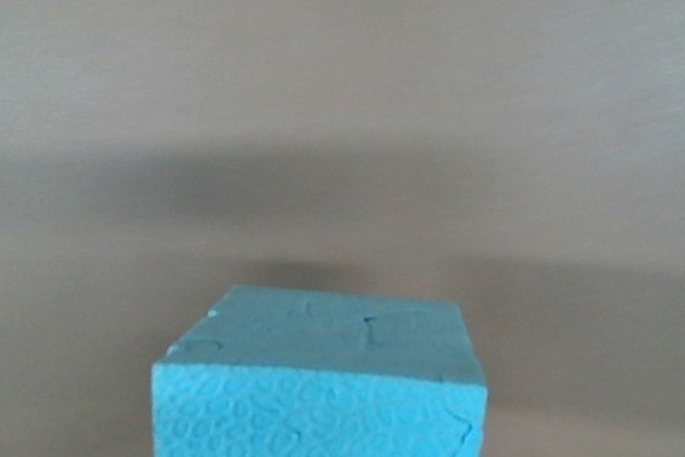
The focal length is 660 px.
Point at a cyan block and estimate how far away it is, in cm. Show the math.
Pixel: (319, 416)
Endpoints: (155, 449), (479, 449)
Apparent size = 479 - 155 = 324 px
Real size ≈ 5.7 cm
Depth = focal length * real size / apparent size = 660 * 5.7 / 324 = 11.6 cm
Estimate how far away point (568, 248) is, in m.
0.251
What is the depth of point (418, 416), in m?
0.114
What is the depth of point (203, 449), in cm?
11.5
